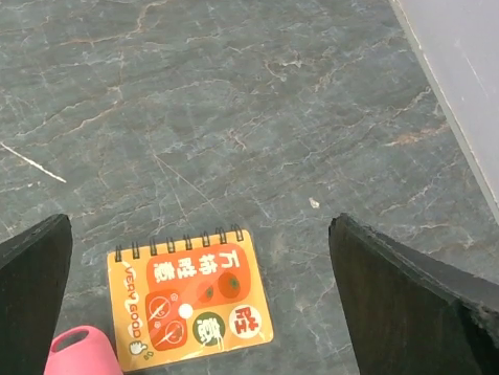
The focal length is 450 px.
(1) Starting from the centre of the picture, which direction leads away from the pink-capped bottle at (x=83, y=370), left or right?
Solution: right
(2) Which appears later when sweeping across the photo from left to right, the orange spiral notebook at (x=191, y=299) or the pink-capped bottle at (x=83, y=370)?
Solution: the orange spiral notebook
